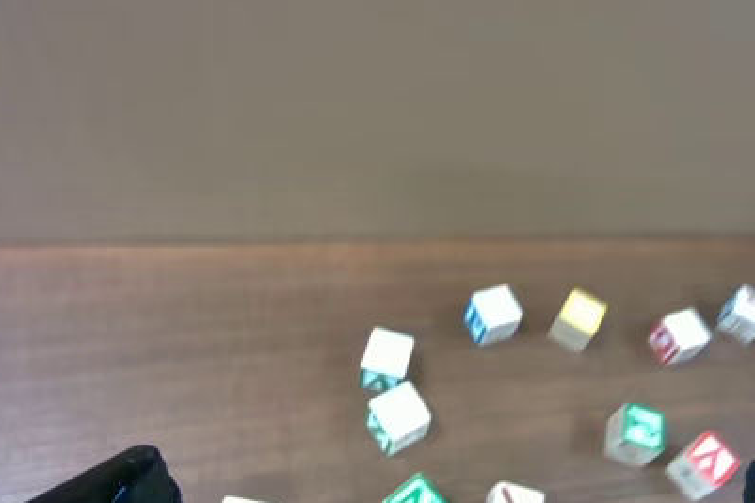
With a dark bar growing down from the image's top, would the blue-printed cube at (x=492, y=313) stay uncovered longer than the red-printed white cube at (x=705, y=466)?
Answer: no
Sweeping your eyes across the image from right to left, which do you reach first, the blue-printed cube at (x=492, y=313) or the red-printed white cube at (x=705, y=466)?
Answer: the red-printed white cube
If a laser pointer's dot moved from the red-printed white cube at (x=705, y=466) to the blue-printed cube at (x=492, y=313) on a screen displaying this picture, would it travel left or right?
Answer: left
